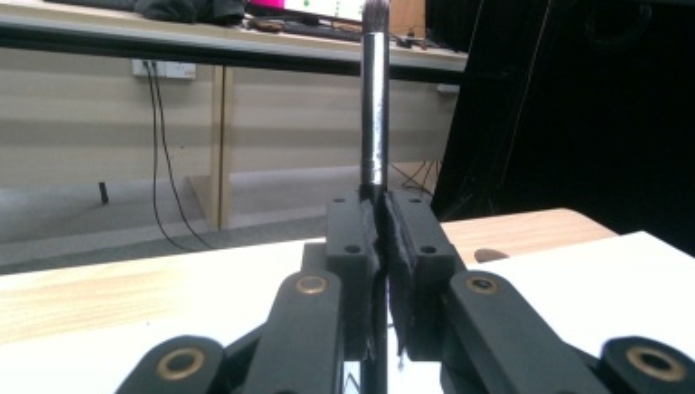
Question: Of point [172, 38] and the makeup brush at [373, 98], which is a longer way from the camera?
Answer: point [172, 38]

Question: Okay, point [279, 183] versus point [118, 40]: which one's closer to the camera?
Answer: point [118, 40]

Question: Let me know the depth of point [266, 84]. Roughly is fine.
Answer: 1.4 m

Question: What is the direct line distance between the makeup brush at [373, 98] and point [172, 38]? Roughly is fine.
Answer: 0.9 m

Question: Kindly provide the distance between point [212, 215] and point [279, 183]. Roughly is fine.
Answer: 0.5 m

